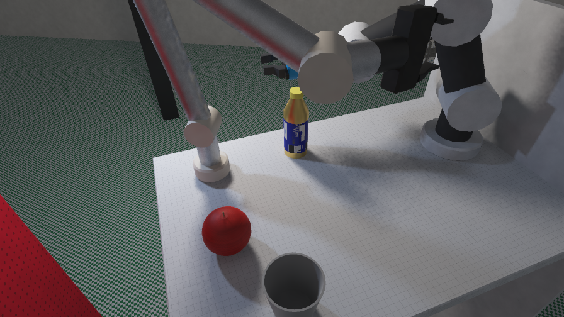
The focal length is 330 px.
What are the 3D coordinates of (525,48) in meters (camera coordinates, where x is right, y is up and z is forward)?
(0.505, 0.229, 0.674)

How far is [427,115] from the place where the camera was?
2.944 ft

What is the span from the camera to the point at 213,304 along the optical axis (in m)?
0.504

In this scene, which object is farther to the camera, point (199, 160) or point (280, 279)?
point (199, 160)

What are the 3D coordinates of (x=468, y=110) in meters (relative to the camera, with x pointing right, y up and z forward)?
(0.386, 0.100, 0.676)

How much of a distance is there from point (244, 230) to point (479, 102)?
534 millimetres

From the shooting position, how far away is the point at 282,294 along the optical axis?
20.08 inches

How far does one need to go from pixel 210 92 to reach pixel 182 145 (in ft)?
2.366

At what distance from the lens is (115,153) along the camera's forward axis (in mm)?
2106

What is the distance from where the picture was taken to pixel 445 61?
64.8 cm

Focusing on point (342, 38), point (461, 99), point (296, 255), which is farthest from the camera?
point (461, 99)

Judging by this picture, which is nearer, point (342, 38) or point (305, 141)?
point (342, 38)

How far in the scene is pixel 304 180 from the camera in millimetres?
709

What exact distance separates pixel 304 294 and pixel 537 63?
647mm

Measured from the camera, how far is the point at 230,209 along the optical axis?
550 mm

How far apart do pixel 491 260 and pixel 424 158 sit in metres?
0.268

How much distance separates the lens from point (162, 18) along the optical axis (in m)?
0.509
